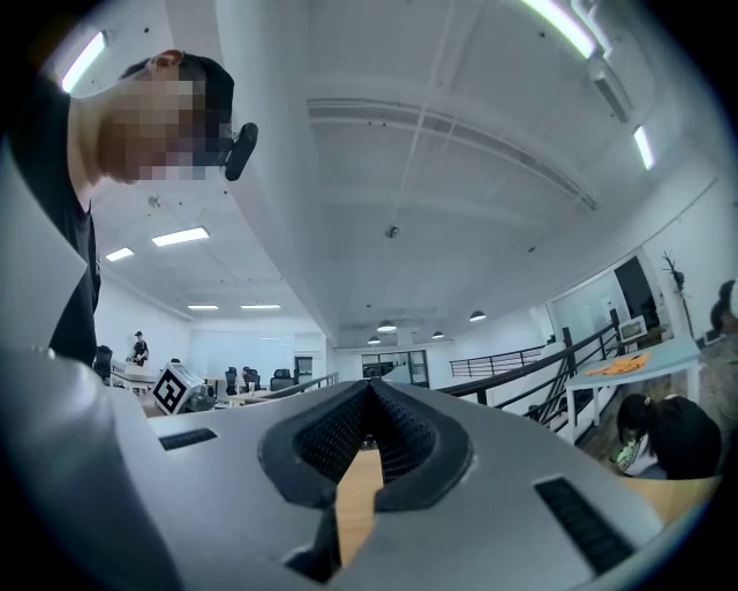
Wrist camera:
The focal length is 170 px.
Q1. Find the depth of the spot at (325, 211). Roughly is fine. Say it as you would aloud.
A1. two hundred sixty-three centimetres

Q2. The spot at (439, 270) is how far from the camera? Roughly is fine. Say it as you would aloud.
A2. four hundred forty-two centimetres

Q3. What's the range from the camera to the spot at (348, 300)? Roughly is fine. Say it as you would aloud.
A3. five hundred forty-eight centimetres

